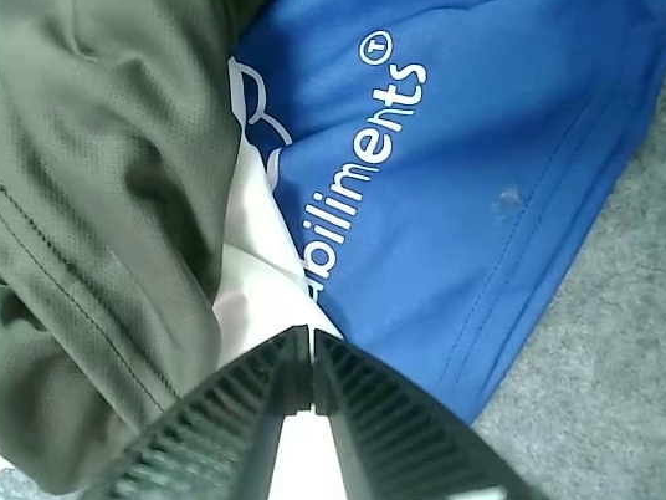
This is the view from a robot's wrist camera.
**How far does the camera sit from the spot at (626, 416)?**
Around 8.3 inches.

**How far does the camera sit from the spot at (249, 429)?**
Around 3.8 inches.

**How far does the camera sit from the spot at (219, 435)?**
Around 3.8 inches.

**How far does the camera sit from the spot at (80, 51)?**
Around 6.7 inches.

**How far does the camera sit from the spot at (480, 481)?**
Around 3.3 inches.

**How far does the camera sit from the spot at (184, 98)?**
Around 6.5 inches.

